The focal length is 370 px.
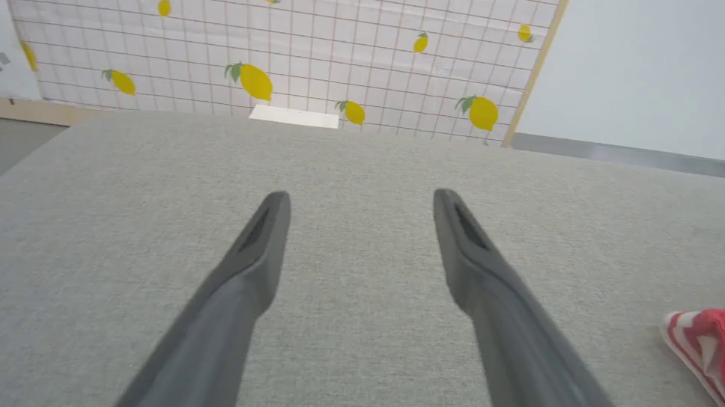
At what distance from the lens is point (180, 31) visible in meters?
0.81

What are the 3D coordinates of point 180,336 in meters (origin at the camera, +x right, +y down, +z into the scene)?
(-0.032, 0.023, 0.064)

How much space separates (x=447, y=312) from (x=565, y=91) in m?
1.13

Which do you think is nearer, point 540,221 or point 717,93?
point 540,221

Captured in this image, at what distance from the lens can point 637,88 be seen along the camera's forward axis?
1.12 metres

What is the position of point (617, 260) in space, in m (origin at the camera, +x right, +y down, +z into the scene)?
(0.212, 0.047, 0.311)

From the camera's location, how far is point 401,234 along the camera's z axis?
295 mm

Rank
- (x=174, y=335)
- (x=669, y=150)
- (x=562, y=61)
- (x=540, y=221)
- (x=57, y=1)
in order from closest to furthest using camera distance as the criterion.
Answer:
1. (x=174, y=335)
2. (x=540, y=221)
3. (x=57, y=1)
4. (x=562, y=61)
5. (x=669, y=150)

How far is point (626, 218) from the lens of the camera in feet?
1.20

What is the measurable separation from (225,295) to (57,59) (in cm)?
114.2

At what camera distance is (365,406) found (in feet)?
0.65

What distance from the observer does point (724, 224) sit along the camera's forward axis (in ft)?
1.28

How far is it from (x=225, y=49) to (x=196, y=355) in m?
0.93

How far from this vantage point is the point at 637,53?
1047 mm

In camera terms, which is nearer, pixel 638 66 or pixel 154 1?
pixel 154 1

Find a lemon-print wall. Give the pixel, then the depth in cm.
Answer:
[290,16], 79.9 cm

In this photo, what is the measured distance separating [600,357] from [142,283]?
0.967ft

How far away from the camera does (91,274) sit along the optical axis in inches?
9.12
